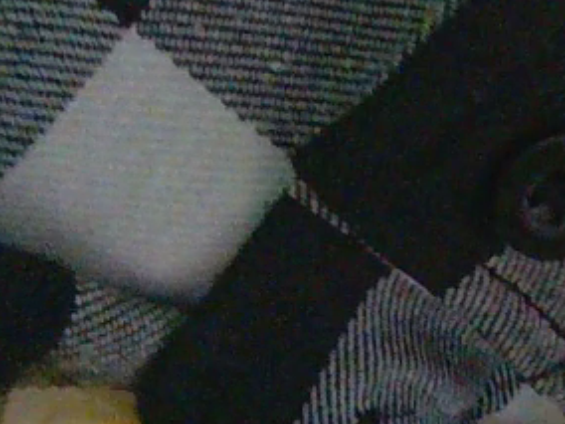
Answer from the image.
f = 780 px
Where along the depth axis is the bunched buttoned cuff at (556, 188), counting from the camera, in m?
Around 0.077 m.
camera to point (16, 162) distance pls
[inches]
Depth: 2.8 in.
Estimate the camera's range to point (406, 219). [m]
0.077 m, roughly.
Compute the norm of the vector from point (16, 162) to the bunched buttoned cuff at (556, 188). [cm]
Looks like 5.2 cm.
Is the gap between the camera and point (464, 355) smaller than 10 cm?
Yep.
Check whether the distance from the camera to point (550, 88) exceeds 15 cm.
Nope.
